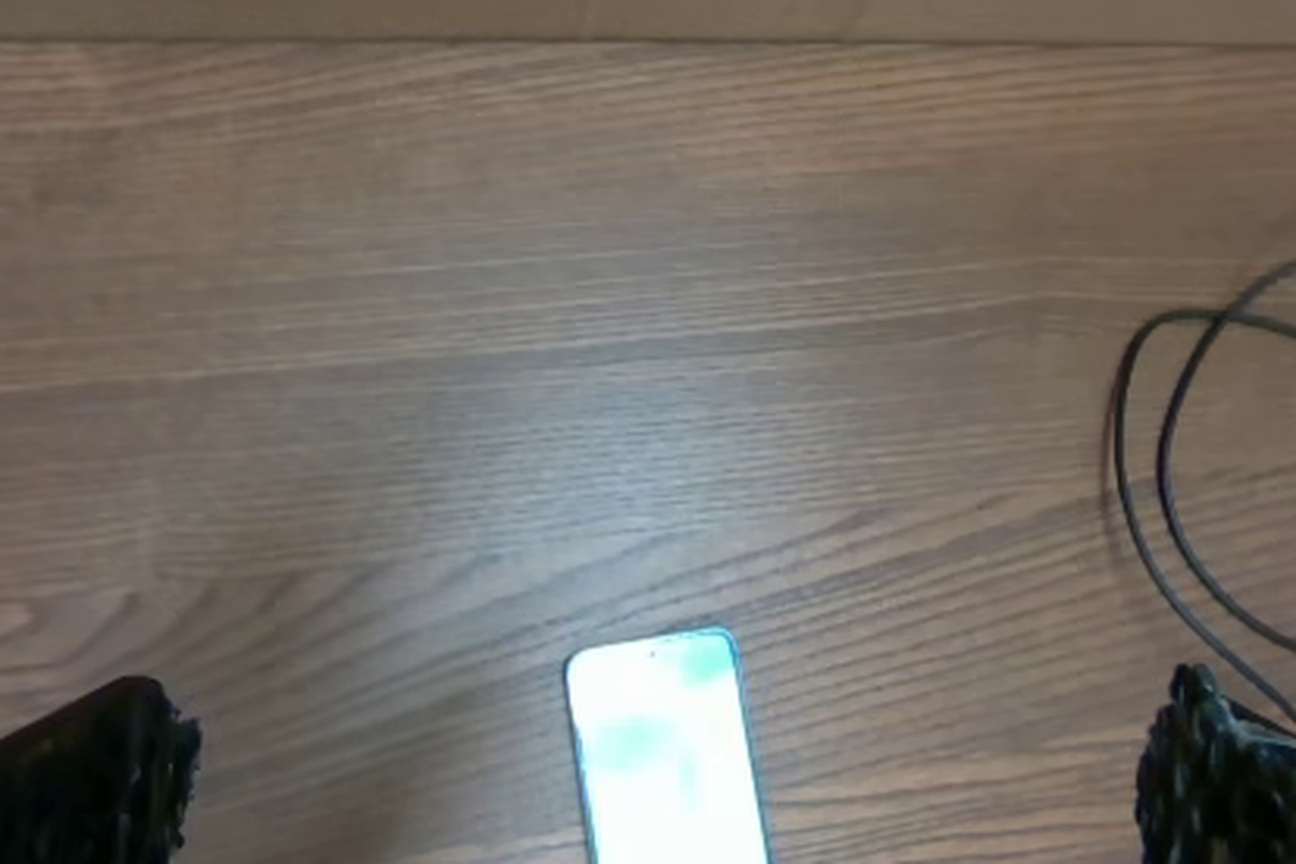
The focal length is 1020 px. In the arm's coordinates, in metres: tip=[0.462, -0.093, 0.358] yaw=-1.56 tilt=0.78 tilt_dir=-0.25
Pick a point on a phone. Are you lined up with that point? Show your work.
Phone: pixel (652, 690)
Where the gripper would land if lowered vertically: (467, 689)
Offset right in the picture ≈ 0.079 m
Offset up in the picture ≈ 0.000 m
Picture right, in the arm's axes = (cos(yaw), sin(yaw)) = (cos(-1.56), sin(-1.56)) = (0.011, -1.000)
Picture up, in the arm's axes = (-sin(yaw), cos(yaw)) = (1.000, 0.011)
Move = offset right × picture right + offset up × picture up = 0.079 × (0.011, -1.000) + 0.000 × (1.000, 0.011) = (0.001, -0.079) m
New position = tip + move = (0.462, -0.093) + (0.001, -0.079) = (0.463, -0.172) m
Distance to move = √(0.001² + (-0.079)²) = 0.079 m
Lined up (within 0.02 m)? 0.079 ≥ 0.02, so no
